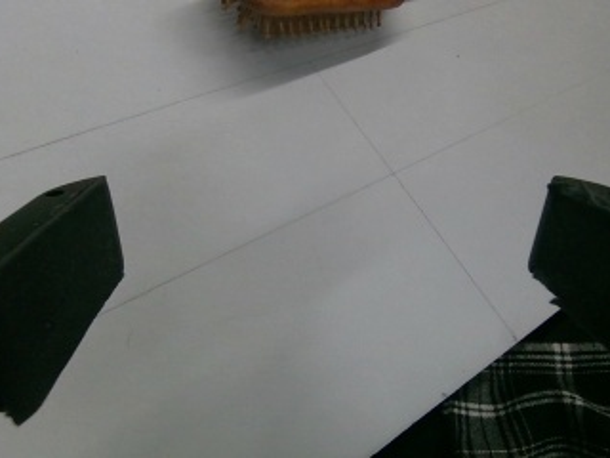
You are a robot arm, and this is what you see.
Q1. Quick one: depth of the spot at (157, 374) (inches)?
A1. About 6.7 inches

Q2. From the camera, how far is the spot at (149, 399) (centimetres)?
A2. About 16.6 centimetres

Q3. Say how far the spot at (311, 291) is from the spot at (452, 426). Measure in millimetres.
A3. About 130 millimetres

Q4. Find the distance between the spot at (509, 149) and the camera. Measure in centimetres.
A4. About 26.2 centimetres

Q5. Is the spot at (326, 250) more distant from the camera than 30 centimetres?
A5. Nope

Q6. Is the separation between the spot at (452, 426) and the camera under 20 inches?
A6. Yep

